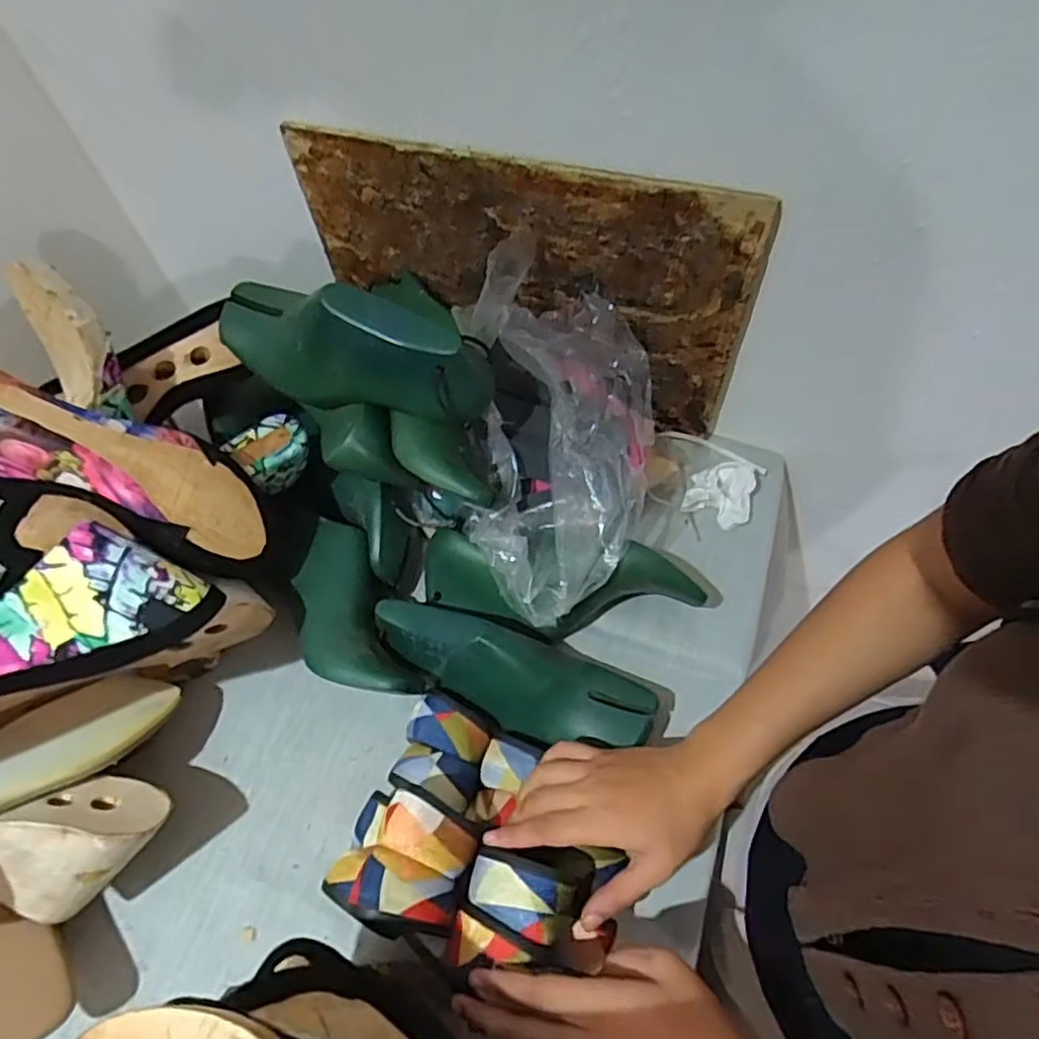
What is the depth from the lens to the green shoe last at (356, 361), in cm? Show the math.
Opposite edges: (219, 334), (487, 363)
Physical size across the line of sight ≈ 20.5 cm
Apparent size = √((487 - 219)² + (363 - 334)²) = 270 px
Focal length ≈ 660 px
Distance = focal length · physical size / apparent size = 660 · 20.5 / 270 = 50.1 cm
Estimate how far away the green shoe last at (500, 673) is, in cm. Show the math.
Opposite edges: (375, 623), (655, 726)
Physical size across the line of sight ≈ 22.7 cm
Apparent size = √((655 - 375)² + (726 - 623)²) = 298 px
Distance = focal length · physical size / apparent size = 660 · 22.7 / 298 = 50.3 cm
